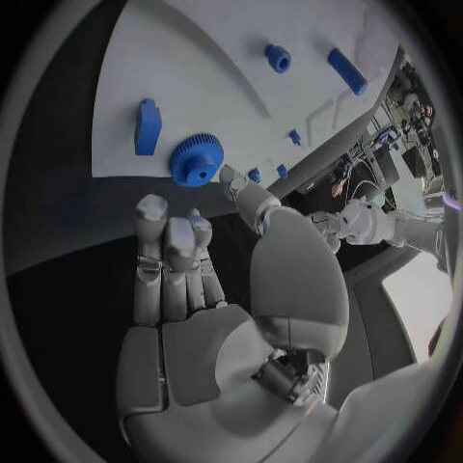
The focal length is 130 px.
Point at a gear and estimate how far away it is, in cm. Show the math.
Location: (197, 160)
Opposite edges: (196, 134), (196, 186)
Size in pixels = 186 − 134 = 52 px
Actual size ≈ 4.6 cm
Distance = focal length × actual size ÷ size in pixels = 130 × 4.6 ÷ 52 = 11.5 cm
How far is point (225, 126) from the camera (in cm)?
11.5
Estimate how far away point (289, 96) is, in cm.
9.7
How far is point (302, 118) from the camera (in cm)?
14.3
